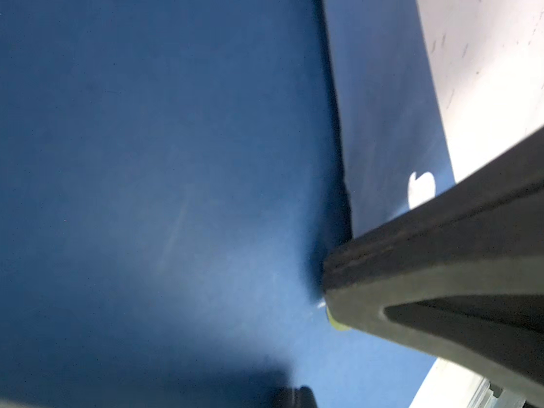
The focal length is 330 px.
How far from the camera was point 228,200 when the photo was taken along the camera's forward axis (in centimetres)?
6.7

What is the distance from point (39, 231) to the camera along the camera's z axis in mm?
49

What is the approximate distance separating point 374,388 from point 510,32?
15.0 cm

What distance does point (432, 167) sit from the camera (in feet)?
0.376

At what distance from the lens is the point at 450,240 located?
0.209 feet

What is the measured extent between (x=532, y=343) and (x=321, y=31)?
82mm

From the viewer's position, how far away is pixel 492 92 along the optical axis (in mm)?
134

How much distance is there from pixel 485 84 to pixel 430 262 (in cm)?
10.0

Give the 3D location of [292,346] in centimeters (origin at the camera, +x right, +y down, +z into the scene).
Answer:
(0.6, 3.9, 9.2)

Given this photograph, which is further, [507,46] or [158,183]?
[507,46]

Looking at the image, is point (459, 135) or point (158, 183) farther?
point (459, 135)

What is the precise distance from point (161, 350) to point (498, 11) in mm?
150

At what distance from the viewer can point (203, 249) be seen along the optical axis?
0.066m

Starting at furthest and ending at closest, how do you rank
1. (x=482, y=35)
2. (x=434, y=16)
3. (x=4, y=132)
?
(x=482, y=35), (x=434, y=16), (x=4, y=132)

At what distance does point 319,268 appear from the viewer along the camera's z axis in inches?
3.58

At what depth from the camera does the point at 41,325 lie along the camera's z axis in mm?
52

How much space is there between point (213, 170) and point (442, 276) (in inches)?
1.93

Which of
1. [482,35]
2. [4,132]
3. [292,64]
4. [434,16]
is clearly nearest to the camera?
[4,132]

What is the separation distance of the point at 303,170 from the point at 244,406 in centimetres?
6.1

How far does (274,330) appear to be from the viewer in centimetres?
8.6

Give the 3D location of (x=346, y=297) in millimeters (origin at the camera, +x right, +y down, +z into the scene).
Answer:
(19, 23, 82)

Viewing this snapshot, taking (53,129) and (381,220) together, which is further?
(381,220)

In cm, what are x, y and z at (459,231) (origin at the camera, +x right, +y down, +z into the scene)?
(3.8, 0.5, 6.3)
